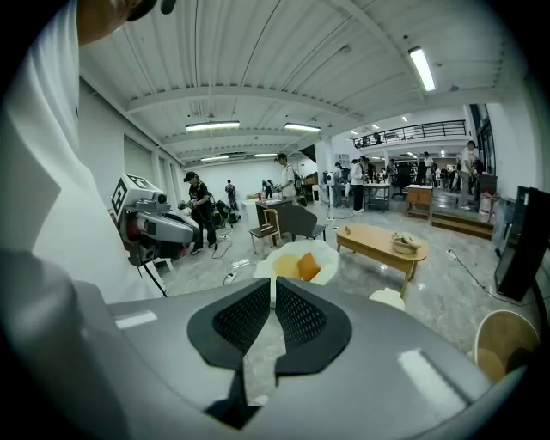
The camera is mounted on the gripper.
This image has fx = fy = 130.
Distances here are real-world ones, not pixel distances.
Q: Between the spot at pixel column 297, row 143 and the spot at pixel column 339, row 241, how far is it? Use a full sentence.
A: Taking depth into account, the spot at pixel column 339, row 241 and the spot at pixel column 297, row 143 are 16.6 ft apart.
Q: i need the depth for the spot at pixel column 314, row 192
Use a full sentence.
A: Looking through the camera, the spot at pixel column 314, row 192 is about 17.2 ft away.
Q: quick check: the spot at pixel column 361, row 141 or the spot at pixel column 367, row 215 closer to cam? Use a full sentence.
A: Of the spot at pixel column 367, row 215 and the spot at pixel column 361, row 141, the one nearer the lens is the spot at pixel column 367, row 215.
